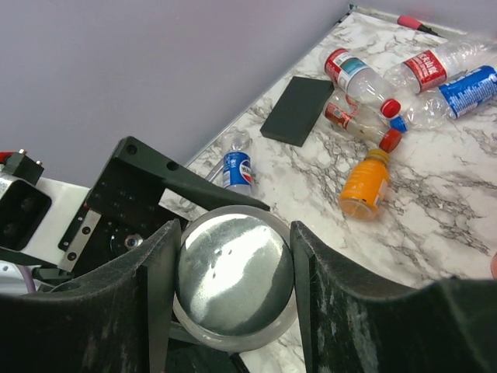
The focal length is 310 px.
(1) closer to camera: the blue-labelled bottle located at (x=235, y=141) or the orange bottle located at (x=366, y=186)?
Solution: The orange bottle is closest.
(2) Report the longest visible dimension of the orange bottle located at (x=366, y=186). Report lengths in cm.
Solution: It comes to about 12.7 centimetres.
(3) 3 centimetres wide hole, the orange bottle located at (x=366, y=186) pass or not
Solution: No.
